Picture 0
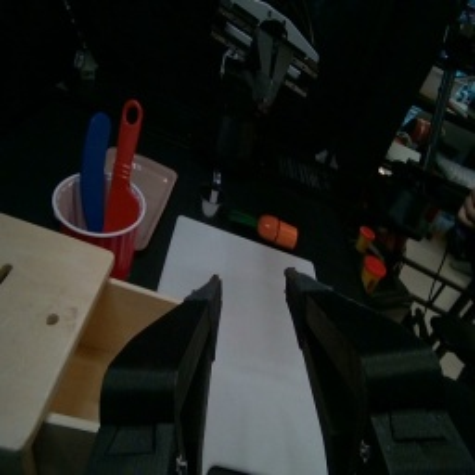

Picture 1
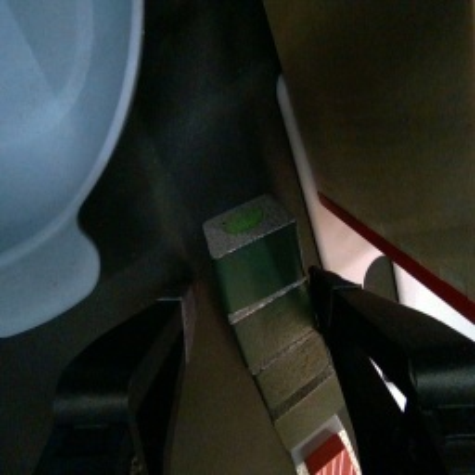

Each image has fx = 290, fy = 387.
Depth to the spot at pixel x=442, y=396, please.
2.8 in from the camera.

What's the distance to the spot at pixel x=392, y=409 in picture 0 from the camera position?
Looks like 2.8 in.

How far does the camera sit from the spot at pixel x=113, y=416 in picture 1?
Close to 2.7 in.

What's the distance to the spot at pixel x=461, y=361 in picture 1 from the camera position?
About 2.8 in from the camera.

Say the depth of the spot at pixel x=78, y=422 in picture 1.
The camera is 2.7 in from the spot at pixel x=78, y=422 in picture 1.

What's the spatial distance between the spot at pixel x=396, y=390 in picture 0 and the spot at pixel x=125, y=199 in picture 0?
My estimate is 14.8 in.

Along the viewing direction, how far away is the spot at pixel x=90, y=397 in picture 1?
Close to 2.8 in.

